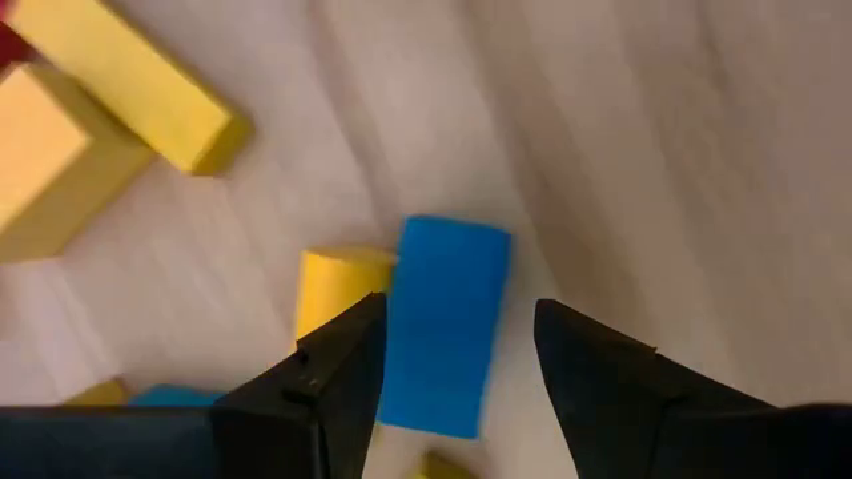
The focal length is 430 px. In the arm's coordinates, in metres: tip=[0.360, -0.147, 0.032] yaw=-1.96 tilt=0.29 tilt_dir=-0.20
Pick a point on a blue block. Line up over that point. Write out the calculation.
Blue block: pixel (450, 272)
Going straight down, the gripper lands at: (468, 311)
Gap right in the image ≈ -0.005 m
Gap up in the image ≈ 0.011 m
Image right, in the arm's axes = (cos(yaw), sin(yaw)) = (cos(-1.96), sin(-1.96)) = (-0.379, -0.925)
Image up, in the arm's axes = (-sin(yaw), cos(yaw)) = (0.925, -0.379)
Move = gap right × image right + gap up × image up = -0.005 × (-0.379, -0.925) + 0.011 × (0.925, -0.379) = (0.012, 0.000) m
Goal = tip + move = (0.360, -0.147) + (0.012, 0.000) = (0.372, -0.147) m
Distance to move = √(0.012² + 0.000²) = 0.012 m
Already lined up (within 0.02 m)? 0.012 < 0.02, so yes
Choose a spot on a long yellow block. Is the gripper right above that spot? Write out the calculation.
Long yellow block: pixel (344, 273)
Going straight down, the gripper lands at: (468, 311)
Gap right in the image ≈ -0.034 m
Gap up in the image ≈ 0.011 m
Image right, in the arm's axes = (cos(yaw), sin(yaw)) = (cos(-1.96), sin(-1.96)) = (-0.379, -0.925)
Image up, in the arm's axes = (-sin(yaw), cos(yaw)) = (0.925, -0.379)
Move = gap right × image right + gap up × image up = -0.034 × (-0.379, -0.925) + 0.011 × (0.925, -0.379) = (0.023, 0.027) m
Goal = tip + move = (0.360, -0.147) + (0.023, 0.027) = (0.383, -0.120) m
Distance to move = √(0.023² + 0.027²) = 0.035 m
Lined up (within 0.02 m)? 0.035 ≥ 0.02, so no
